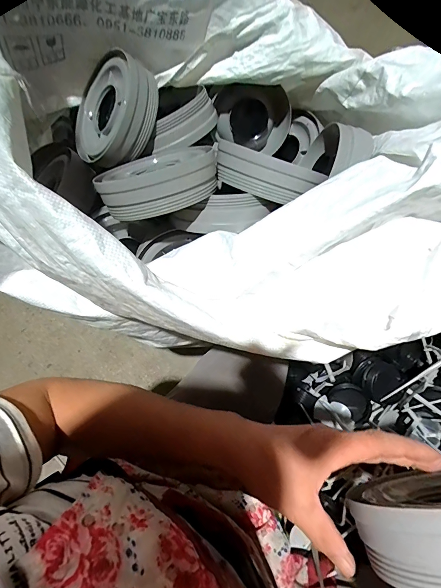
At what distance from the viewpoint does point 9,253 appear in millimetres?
428

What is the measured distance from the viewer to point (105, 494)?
0.242 meters

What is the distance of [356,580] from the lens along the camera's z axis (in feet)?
1.455

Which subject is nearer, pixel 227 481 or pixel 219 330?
pixel 219 330

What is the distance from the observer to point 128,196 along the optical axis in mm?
401

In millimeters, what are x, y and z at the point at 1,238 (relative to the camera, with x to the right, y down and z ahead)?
(-223, -56, 347)

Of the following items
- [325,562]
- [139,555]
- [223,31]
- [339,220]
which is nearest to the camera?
[139,555]

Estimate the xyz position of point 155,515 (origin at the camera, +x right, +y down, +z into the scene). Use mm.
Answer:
(-48, 163, 251)

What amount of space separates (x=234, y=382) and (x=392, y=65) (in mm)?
514

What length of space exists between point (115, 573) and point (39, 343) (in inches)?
34.60

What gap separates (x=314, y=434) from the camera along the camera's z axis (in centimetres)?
26.7

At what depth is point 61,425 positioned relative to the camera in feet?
1.001

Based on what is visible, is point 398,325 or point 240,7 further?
point 240,7

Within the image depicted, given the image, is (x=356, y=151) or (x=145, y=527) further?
(x=356, y=151)

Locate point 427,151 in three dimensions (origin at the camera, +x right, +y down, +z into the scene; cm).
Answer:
(21.1, -14.5, 34.6)

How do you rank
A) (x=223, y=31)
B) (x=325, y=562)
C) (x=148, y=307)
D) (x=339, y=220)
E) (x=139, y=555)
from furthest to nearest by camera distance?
1. (x=223, y=31)
2. (x=325, y=562)
3. (x=339, y=220)
4. (x=148, y=307)
5. (x=139, y=555)

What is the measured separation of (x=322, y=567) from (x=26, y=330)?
2.879 ft

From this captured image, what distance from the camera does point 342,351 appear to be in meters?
0.364

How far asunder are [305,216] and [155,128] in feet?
0.869

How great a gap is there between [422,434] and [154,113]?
643 millimetres

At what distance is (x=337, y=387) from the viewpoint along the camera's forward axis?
0.581 metres

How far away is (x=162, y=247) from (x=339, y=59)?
16.45 inches

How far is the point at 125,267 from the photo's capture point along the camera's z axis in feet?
1.008
